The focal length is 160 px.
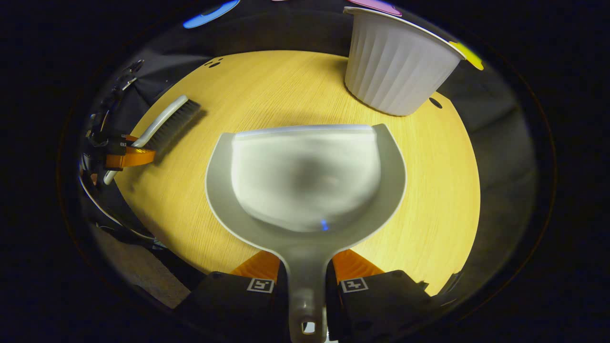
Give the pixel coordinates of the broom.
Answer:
(167, 121)

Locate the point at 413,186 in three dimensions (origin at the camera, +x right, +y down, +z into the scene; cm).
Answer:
(17.4, 2.2, 20.3)

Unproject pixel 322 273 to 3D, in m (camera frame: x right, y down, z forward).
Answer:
(0.012, 0.080, 0.089)

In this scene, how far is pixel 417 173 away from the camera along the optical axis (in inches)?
8.27

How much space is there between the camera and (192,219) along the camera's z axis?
18.2 cm

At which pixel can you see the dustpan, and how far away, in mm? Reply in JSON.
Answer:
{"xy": [305, 181], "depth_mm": 171}

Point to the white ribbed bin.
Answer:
(396,67)

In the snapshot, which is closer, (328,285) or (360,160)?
(328,285)

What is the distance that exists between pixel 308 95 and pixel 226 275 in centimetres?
31.6

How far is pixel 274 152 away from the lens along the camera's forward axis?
180 millimetres

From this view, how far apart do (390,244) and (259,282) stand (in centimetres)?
19.1

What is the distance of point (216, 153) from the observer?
15.7cm

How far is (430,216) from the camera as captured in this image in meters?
0.186

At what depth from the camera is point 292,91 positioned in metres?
0.262

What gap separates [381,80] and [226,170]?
270 millimetres

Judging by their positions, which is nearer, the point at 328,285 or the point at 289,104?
the point at 328,285

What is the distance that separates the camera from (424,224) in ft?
0.598

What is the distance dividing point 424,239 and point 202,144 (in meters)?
0.425

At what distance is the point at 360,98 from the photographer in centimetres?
24.2

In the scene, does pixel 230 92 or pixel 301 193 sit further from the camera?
pixel 230 92
